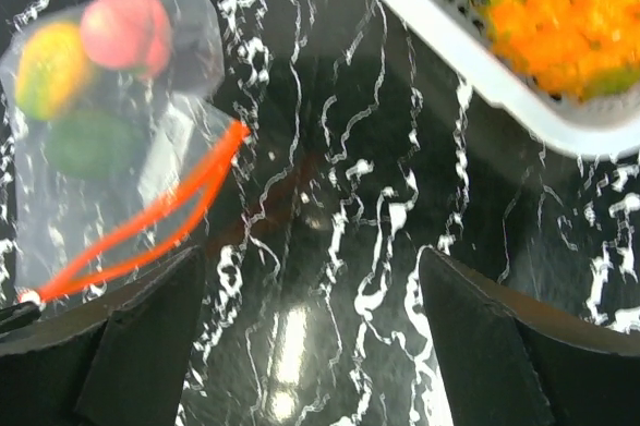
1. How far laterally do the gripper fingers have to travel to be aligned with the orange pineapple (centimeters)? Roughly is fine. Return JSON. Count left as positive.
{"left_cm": -13}
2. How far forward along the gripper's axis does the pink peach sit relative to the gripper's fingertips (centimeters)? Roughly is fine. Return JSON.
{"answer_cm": 27}
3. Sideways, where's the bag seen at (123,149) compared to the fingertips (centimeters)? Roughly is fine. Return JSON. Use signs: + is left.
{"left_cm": 19}
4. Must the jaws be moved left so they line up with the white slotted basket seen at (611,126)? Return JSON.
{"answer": false}
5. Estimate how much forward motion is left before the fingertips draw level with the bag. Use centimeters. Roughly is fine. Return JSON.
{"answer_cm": 24}
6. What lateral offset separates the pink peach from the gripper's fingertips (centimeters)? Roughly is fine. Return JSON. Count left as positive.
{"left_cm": 16}
